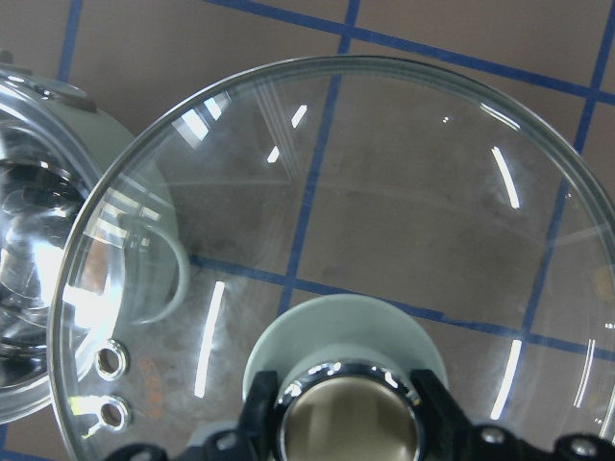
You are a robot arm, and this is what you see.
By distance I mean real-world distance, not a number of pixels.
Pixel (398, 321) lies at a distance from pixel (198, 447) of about 3.1 in.
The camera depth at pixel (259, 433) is 4.5 in.
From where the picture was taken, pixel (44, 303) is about 14.9 in away.
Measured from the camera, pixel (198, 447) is 4.2 in away.
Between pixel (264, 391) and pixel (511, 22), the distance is 16.1 in.
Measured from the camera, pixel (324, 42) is 15.9 in away.
